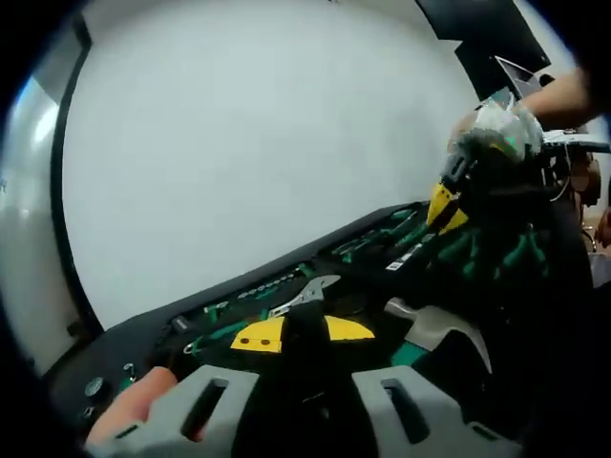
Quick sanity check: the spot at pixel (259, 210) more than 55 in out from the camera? no
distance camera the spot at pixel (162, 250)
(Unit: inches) 19.4 in
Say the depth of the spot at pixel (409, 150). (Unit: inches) 34.8 in
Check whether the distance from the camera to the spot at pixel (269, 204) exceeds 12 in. yes
